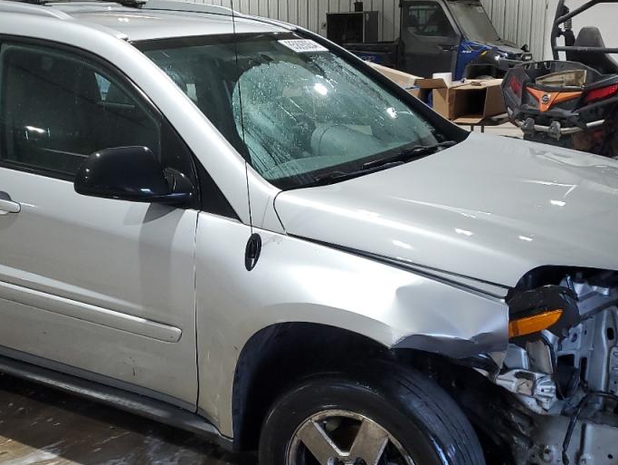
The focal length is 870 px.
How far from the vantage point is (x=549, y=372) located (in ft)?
7.23

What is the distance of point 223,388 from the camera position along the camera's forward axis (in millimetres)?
2512

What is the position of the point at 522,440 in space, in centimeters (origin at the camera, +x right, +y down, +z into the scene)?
(56, 55, 231)

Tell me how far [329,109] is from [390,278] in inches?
38.7

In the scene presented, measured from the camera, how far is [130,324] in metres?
2.66

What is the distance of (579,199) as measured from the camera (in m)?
2.59

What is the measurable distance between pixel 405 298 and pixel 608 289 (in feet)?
1.82

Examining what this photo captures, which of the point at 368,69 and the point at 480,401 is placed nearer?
the point at 480,401

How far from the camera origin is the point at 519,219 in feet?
7.73

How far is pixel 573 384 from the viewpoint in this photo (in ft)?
7.66

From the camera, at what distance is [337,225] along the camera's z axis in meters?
2.31

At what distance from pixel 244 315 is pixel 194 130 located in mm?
569

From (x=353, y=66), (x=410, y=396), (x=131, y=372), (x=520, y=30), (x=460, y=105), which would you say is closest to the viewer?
(x=410, y=396)

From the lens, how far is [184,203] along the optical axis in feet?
8.21

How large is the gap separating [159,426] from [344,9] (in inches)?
521

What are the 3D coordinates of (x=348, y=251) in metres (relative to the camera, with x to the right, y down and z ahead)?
(0.10, 0.05, 2.28)

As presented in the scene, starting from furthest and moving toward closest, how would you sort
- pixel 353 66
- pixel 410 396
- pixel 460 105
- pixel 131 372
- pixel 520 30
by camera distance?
pixel 520 30 > pixel 460 105 > pixel 353 66 > pixel 131 372 > pixel 410 396

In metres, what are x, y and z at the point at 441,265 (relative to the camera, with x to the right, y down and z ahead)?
(0.33, 0.08, 2.19)

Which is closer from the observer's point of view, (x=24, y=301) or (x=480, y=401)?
(x=480, y=401)

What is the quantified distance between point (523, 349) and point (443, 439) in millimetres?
302

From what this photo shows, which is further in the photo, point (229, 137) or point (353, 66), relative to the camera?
point (353, 66)

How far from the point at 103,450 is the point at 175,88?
4.65 ft

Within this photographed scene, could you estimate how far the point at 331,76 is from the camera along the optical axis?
3.25 m
